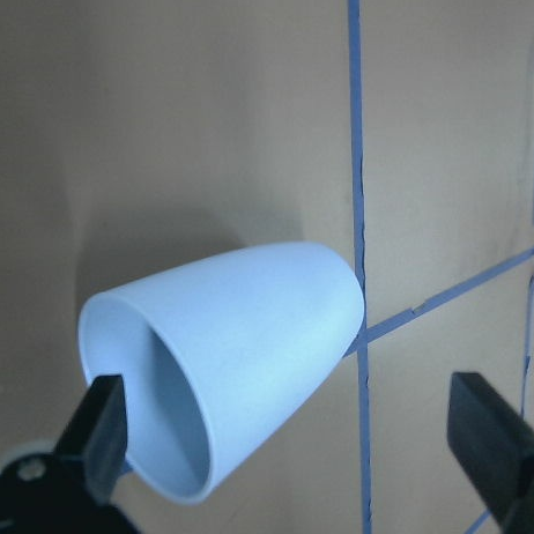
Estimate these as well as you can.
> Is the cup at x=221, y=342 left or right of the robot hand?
Easy: left.
